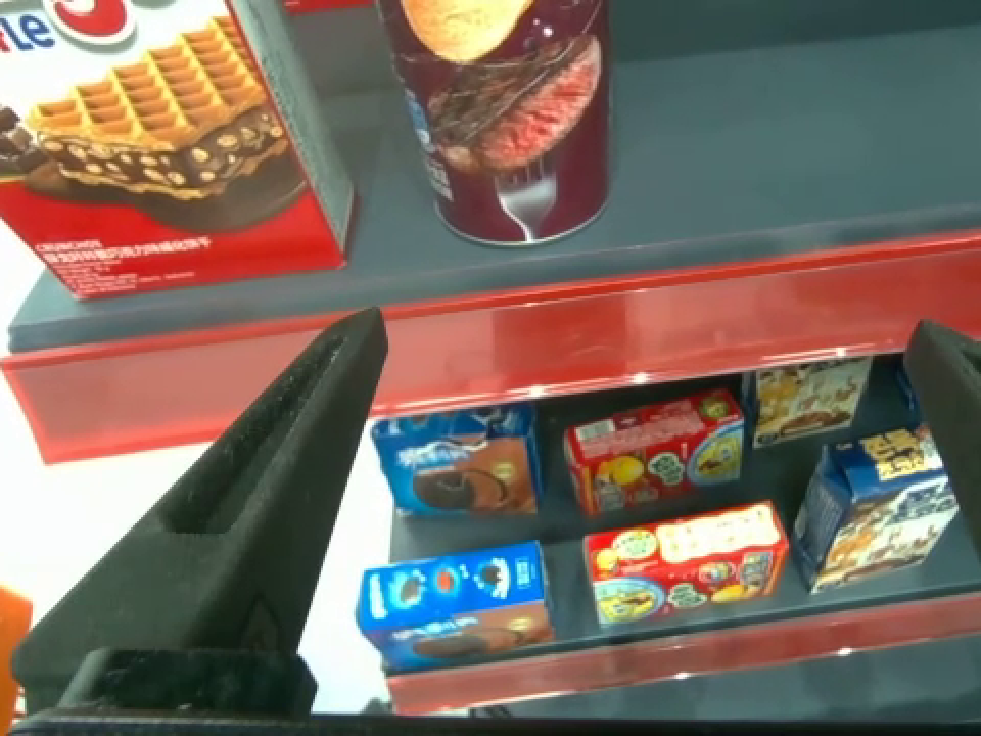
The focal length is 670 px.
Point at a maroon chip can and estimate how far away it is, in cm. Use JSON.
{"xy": [499, 60], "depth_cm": 17.1}
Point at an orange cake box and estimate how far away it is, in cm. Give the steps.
Pixel: (671, 565)
Edges: (592, 582), (787, 544)
Apparent size = sqrt((787 - 592)^2 + (582 - 544)^2) = 199 px
Real size: about 13.2 cm
Depth = focal length * real size / apparent size = 670 * 13.2 / 199 = 44.4 cm
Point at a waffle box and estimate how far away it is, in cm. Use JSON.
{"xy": [135, 140], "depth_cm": 16.9}
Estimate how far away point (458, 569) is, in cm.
43.6
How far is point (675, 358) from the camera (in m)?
0.216
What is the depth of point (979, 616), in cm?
50.7
